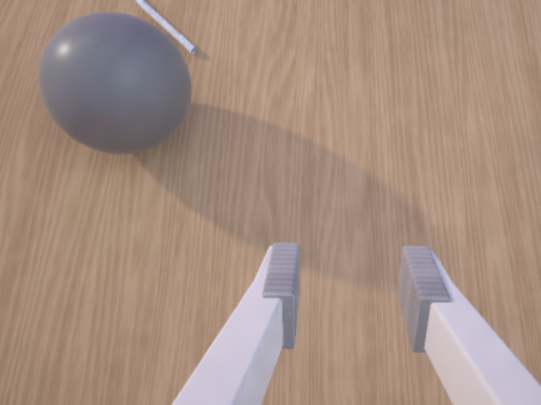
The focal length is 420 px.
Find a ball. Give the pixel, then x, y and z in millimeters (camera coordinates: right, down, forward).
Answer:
(114, 83), at (-64, -49, 181)

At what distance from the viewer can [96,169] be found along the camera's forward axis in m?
0.234

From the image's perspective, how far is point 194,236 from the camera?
22.4cm

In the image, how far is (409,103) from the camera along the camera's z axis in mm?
252

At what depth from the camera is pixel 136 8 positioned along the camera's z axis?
268mm

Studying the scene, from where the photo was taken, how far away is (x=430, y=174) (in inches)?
9.35

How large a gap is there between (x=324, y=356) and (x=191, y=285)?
2.89 inches

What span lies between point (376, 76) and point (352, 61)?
18 millimetres

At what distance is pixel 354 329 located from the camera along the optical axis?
21.1 centimetres

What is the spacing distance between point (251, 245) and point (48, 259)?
0.097 meters

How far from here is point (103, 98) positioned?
18.2cm

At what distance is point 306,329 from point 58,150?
16.0cm

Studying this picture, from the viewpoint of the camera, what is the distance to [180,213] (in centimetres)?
22.8

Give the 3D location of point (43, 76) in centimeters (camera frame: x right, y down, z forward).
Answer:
(-9.5, -5.4, 18.9)

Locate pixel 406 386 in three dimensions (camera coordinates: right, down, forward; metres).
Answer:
(0.066, 0.089, 0.203)
